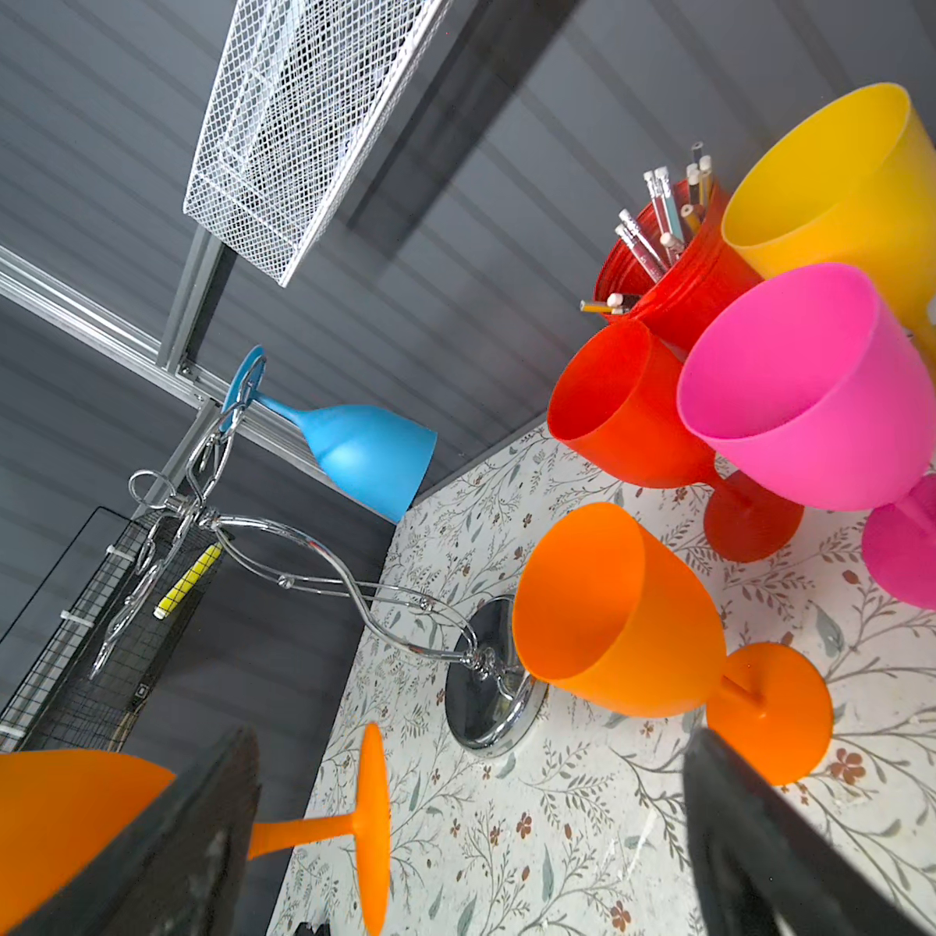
Q1. If you faced the camera, which of your ears, left or right, would be nearer to the pink goblet at [826, 453]?
A1. Left.

Q2. With the gripper at the image centre, which of its sides is more likely to bump the orange goblet at [644, 596], right or left?
A2. Right.

Q3. With a barrier placed midway between the orange goblet at [644, 596] and the pink goblet at [826, 453], which side of it in the image, left or right, would the arm reach to grab the orange goblet at [644, 596]?
A3. Left.

